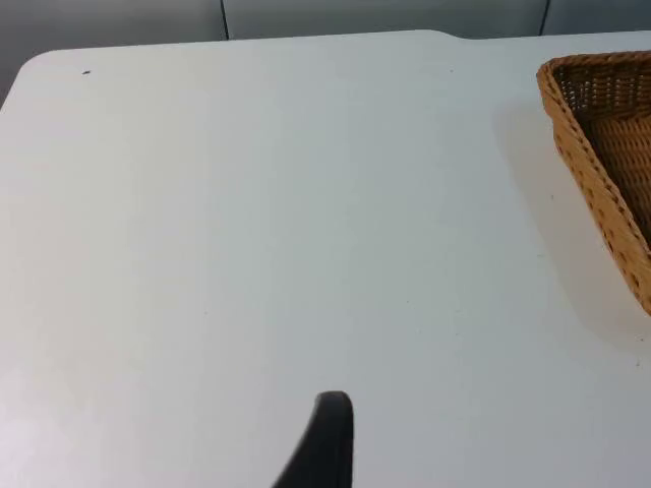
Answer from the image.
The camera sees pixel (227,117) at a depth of 67.0 centimetres.
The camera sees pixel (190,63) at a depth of 74.3 centimetres.
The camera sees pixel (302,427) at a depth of 42.9 centimetres.
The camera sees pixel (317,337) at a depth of 47.7 centimetres.
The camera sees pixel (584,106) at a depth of 62.1 centimetres.
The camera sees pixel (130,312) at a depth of 49.9 centimetres.
